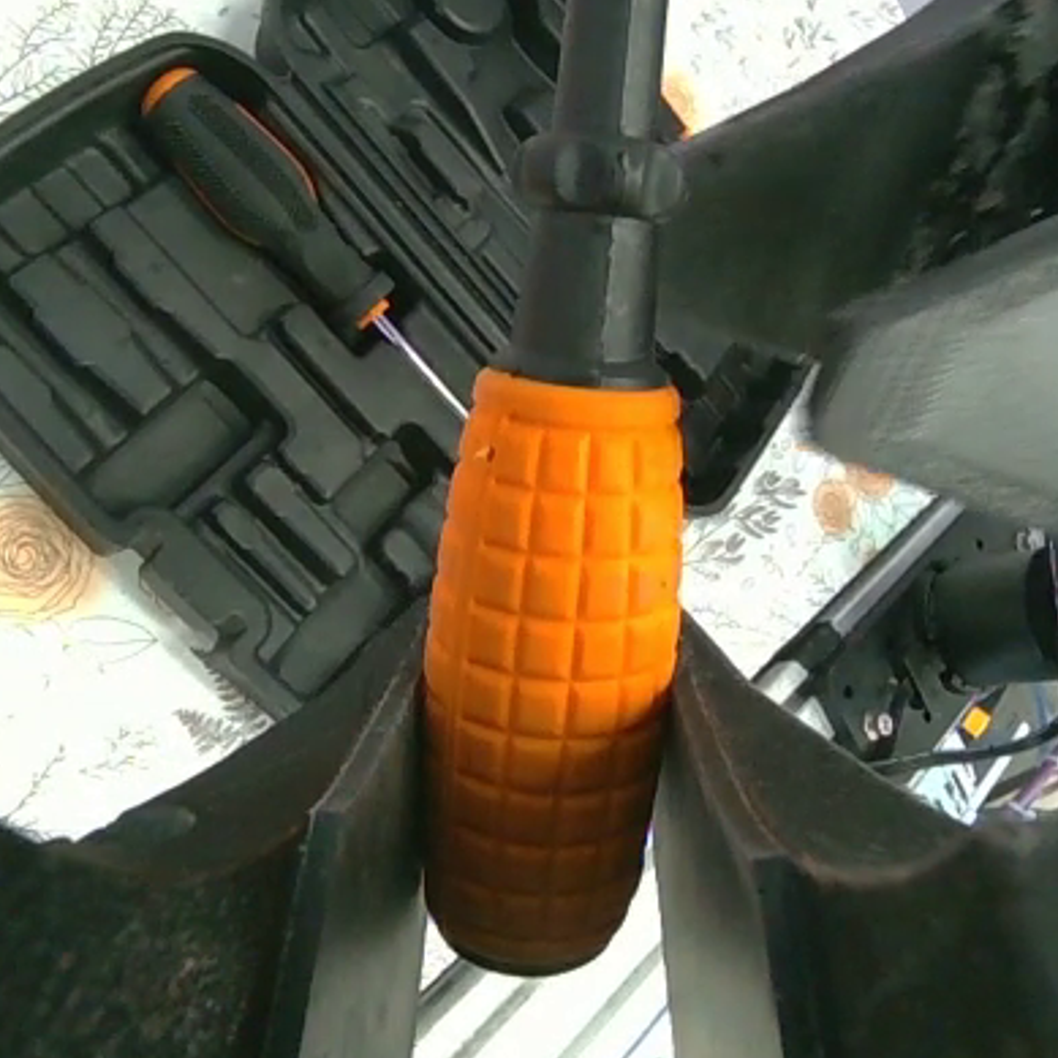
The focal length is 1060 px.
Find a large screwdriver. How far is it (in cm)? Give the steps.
Location: (553, 602)
Opposite edges: (477, 383), (679, 409)
Size in the image = √((679 - 477)² + (409 - 383)²) = 204 px
Real size ≈ 2.0 cm
Depth = focal length · real size / size in the image = 1060 · 2.0 / 204 = 10.4 cm
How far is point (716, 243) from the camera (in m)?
0.147
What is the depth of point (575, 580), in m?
0.099
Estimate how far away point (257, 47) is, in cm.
36.2
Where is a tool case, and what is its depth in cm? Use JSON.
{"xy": [167, 390], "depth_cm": 31.0}
